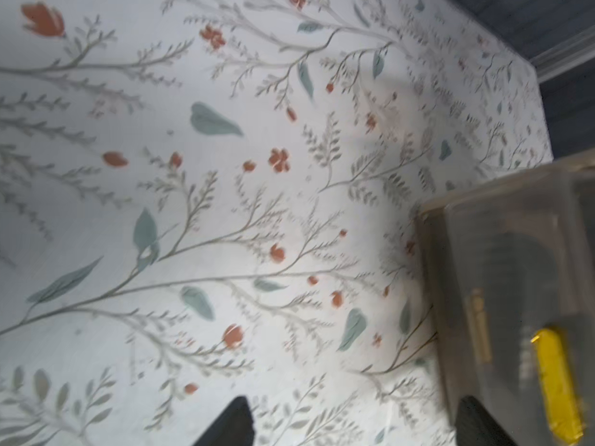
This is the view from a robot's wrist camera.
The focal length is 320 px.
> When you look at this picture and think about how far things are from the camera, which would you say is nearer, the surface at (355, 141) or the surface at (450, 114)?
The surface at (355, 141)
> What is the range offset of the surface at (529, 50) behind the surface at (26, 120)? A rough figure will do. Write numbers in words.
Sixteen inches
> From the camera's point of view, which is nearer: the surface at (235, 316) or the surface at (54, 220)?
The surface at (54, 220)
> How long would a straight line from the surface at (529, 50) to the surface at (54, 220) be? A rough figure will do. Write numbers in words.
Thirty inches
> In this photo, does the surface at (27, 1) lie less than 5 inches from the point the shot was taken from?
No
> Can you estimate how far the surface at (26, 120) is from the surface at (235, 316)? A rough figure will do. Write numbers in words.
Five inches
